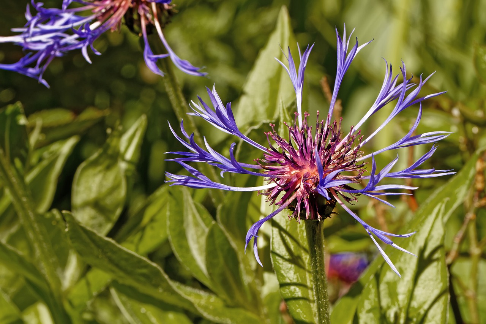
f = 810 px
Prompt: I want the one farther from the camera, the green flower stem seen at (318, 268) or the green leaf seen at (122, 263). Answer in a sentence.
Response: The green leaf is further.

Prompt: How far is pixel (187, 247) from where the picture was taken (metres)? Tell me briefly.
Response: About 0.210m.

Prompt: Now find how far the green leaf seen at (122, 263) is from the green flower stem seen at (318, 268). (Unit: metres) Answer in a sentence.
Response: That's roughly 0.053m.

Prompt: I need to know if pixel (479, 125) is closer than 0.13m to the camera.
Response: No.

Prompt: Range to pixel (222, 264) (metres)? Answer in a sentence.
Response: Pixel (222, 264) sits about 0.202m away.

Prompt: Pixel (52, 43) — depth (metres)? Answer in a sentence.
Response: It's roughly 0.219m from the lens.

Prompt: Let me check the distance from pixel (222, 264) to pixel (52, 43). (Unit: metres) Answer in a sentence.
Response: It's about 0.077m.

